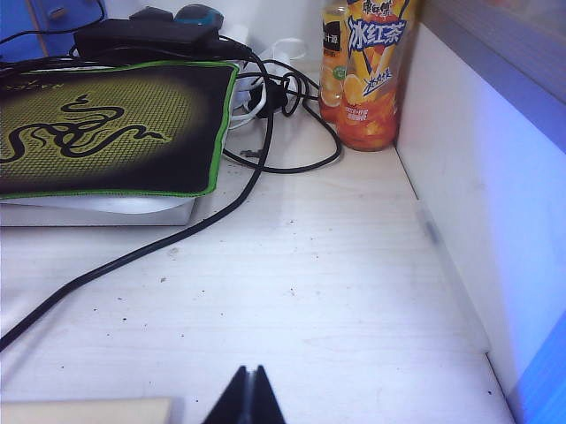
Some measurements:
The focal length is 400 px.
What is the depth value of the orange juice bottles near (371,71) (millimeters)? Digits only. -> 388
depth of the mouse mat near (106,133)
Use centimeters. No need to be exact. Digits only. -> 33
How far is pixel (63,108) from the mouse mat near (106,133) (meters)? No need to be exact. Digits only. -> 0.08
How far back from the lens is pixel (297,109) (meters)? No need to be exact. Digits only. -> 0.53
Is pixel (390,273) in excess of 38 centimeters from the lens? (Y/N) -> N
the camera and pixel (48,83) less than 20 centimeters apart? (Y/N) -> N
